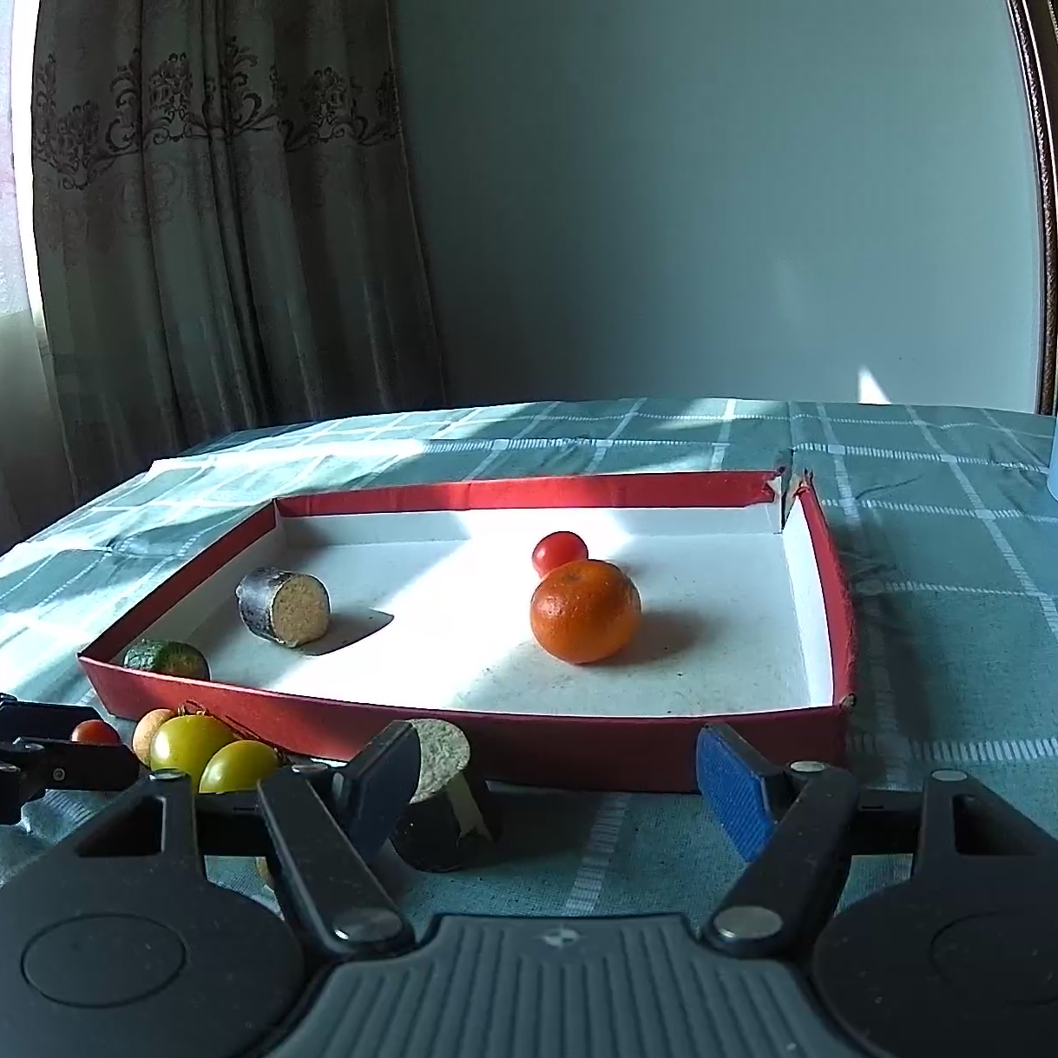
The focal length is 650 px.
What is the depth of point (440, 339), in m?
1.374
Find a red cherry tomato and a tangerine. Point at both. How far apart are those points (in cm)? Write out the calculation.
Red cherry tomato: at (90, 730), depth ≈ 21.0 cm
Tangerine: at (588, 608), depth ≈ 24.5 cm
Offset in the image plane ≈ 20.9 cm
Depth offset = 24.5 − 21.0 = 3.5 cm
Straight-line distance = √(offset in the image plane² + depth offset²) = √(20.9² + 3.5²) = 21.2 cm
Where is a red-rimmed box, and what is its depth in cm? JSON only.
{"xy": [746, 636], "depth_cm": 25.8}
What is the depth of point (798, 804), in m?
0.083
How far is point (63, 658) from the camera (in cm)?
30.2
